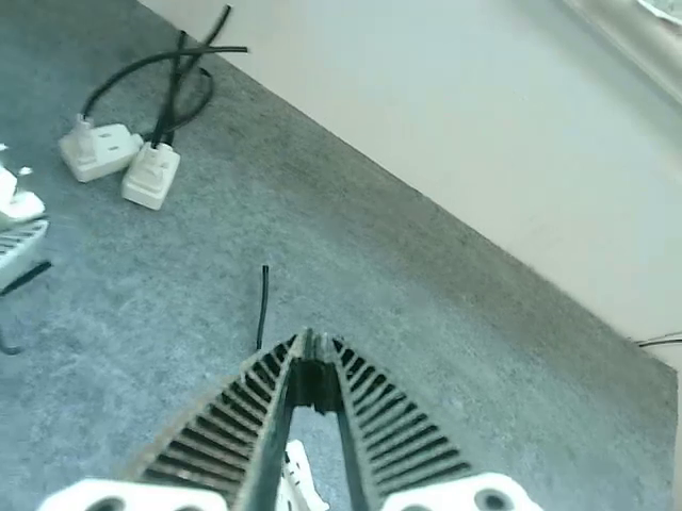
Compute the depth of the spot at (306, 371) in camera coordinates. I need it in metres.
0.119 m
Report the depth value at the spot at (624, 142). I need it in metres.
0.455 m
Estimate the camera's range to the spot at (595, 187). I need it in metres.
0.501 m
